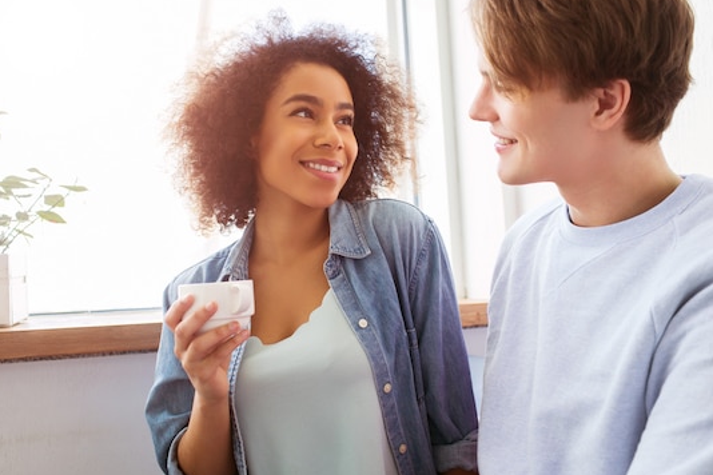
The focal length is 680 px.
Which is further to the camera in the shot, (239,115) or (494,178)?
(494,178)

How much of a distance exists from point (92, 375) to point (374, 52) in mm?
827

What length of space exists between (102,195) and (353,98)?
2.29 ft

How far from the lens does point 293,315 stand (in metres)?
1.12

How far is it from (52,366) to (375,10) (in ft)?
4.26

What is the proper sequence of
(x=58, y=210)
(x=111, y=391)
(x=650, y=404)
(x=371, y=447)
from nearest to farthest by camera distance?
(x=650, y=404) → (x=371, y=447) → (x=111, y=391) → (x=58, y=210)

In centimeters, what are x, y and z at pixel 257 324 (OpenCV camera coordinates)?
(-16, 14, 113)

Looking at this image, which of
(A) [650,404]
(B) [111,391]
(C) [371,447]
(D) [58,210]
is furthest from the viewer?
(D) [58,210]

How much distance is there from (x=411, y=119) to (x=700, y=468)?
3.08 ft

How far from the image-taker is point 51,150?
1.58 meters

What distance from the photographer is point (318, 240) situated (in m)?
1.22

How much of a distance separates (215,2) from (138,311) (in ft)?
2.66

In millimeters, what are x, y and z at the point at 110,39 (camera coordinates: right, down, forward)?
(-601, -484, 1663)

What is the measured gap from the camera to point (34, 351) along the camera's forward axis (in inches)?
49.2

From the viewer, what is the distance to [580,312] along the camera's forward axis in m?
0.84

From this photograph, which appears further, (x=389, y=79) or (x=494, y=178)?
(x=494, y=178)

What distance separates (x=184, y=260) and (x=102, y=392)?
0.47 meters

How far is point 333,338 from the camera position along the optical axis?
107cm

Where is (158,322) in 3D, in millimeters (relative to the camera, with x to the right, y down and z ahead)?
(-380, 162, 1316)

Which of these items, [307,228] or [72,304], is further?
[72,304]

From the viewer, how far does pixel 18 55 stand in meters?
1.59

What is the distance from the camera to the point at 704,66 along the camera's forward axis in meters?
1.06

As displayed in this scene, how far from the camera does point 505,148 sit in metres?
0.93
